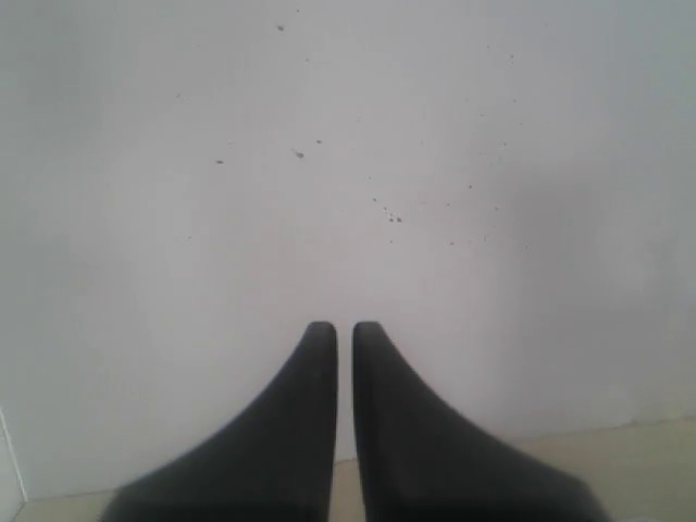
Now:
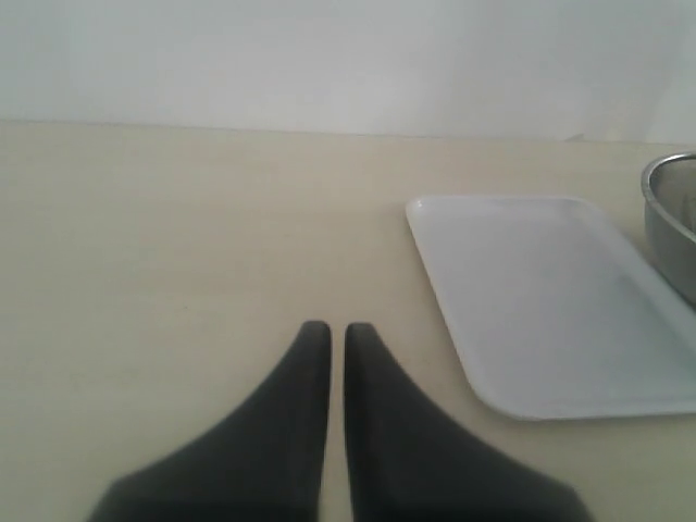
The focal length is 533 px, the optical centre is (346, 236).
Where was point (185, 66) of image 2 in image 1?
hidden
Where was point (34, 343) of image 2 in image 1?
out of view
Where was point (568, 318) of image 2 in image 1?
out of view
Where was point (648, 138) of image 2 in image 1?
[691, 413]
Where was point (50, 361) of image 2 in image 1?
out of view
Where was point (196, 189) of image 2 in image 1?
out of view
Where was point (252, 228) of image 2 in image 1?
out of view
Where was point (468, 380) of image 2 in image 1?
out of view
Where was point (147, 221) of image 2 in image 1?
out of view
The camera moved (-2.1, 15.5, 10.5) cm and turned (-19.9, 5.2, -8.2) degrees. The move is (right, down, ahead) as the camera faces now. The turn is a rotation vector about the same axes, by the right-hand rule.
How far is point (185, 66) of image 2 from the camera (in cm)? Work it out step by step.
Same point in image 1: hidden, so can't triangulate
Estimated depth ≈ 59.5 cm
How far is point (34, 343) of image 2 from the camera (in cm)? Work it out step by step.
Same point in image 1: out of view, so can't triangulate
Estimated depth ≈ 34.8 cm
